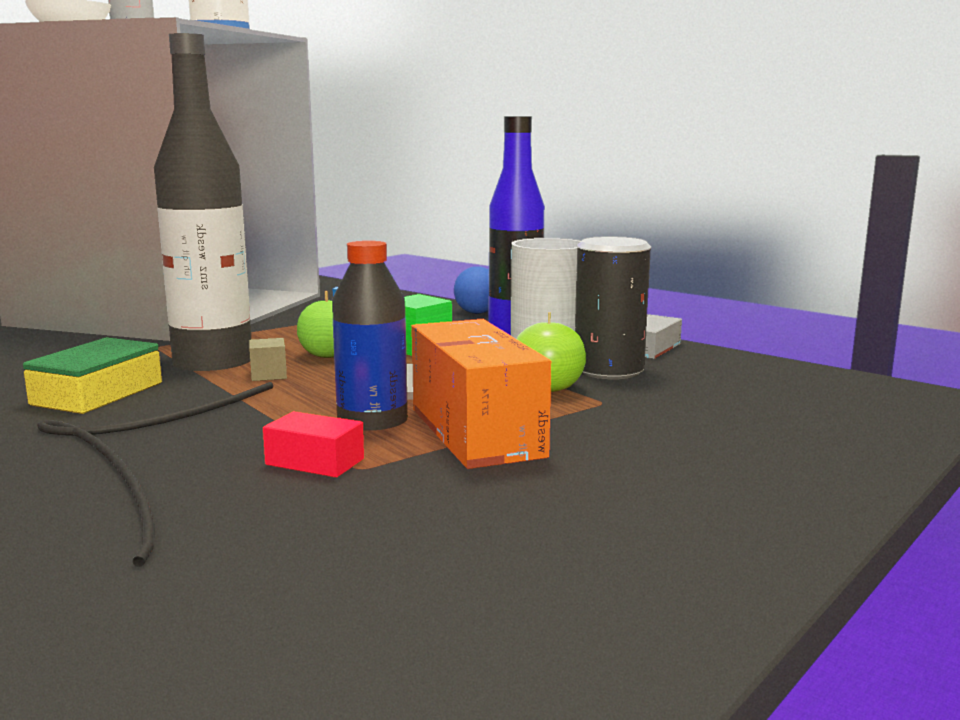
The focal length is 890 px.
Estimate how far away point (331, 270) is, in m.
6.424
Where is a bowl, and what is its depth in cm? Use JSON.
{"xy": [67, 9], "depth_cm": 94.5}
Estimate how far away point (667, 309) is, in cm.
517.3
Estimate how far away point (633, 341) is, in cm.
80.6
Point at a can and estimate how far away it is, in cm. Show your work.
Pixel: (612, 305)
Opposite edges: (609, 378), (614, 237)
Span in the image = sqrt((614 - 609)^2 + (378 - 237)^2) = 141 px
Real span: about 12.7 cm
Depth = focal length * real span / span in the image = 890 * 12.7 / 141 = 80.2 cm
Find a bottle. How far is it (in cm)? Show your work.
Pixel: (370, 340)
Opposite edges: (367, 241), (371, 430)
Span in the image = sqrt((371 - 367)^2 + (430 - 241)^2) = 189 px
Real span: about 14.3 cm
Depth = focal length * real span / span in the image = 890 * 14.3 / 189 = 67.3 cm
